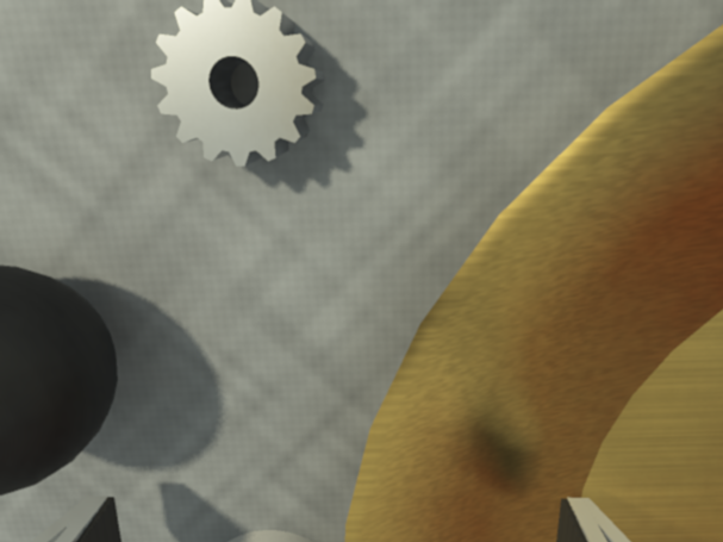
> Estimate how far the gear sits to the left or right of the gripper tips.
Compared with the fingertips, the gear sits off to the side by 0.8 inches left.
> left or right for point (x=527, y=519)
The side of the gripper that point (x=527, y=519) is on is the right.
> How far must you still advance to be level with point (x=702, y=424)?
Looking down the gripper's axis, the fingertips are behind point (x=702, y=424) by 0.4 inches.
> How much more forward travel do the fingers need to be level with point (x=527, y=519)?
The approach-axis offset between the TCP and point (x=527, y=519) is 0.3 inches.
